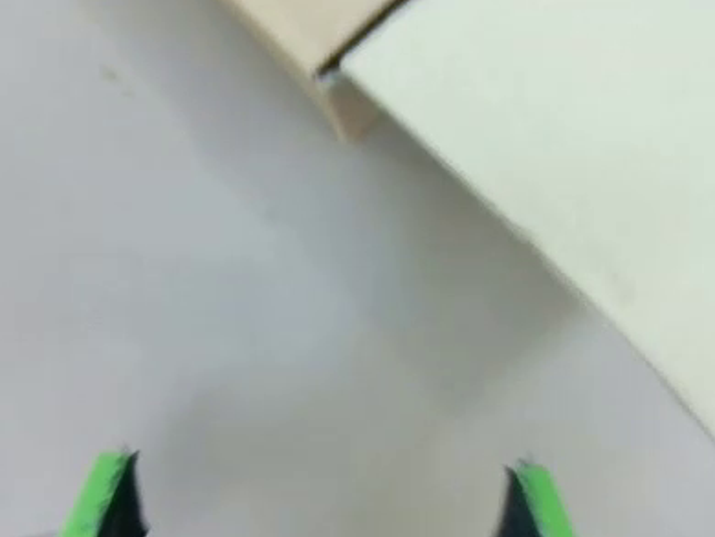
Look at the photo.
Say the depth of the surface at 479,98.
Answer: about 139 millimetres
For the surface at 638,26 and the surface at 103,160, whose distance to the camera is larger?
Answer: the surface at 103,160
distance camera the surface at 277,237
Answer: about 270 millimetres
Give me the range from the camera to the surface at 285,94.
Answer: about 267 millimetres
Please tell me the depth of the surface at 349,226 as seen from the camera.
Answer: about 268 millimetres
